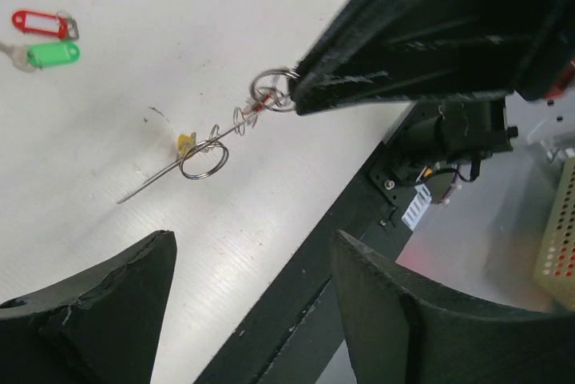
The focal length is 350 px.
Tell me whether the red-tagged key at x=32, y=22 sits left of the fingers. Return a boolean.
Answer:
True
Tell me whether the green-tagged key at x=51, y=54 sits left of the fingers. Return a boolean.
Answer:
True
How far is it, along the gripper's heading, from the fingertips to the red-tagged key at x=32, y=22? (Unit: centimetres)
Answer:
26.6 cm.
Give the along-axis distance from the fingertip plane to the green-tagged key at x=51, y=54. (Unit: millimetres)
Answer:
Roughly 244 mm ahead of the tips.
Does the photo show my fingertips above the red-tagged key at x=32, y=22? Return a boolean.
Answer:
False.
